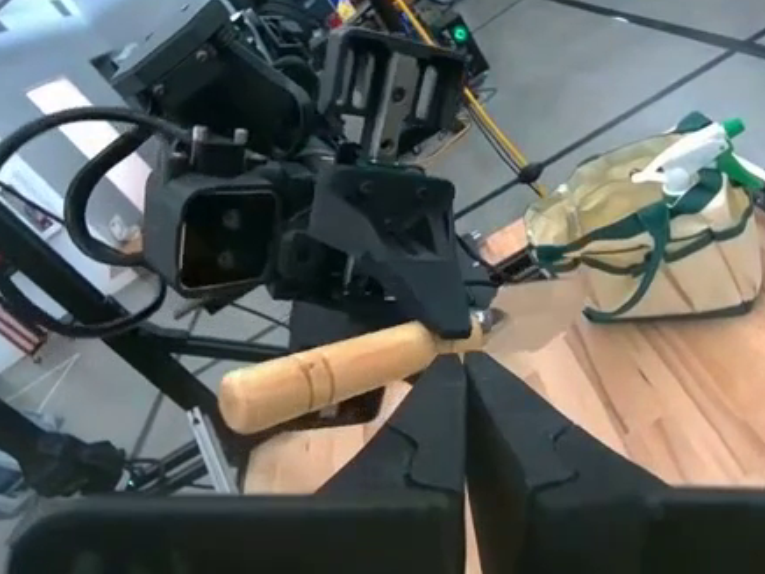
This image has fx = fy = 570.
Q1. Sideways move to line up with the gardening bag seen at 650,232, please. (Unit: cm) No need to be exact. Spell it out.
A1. Twenty centimetres to the right.

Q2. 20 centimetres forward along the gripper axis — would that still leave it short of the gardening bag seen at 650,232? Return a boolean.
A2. True

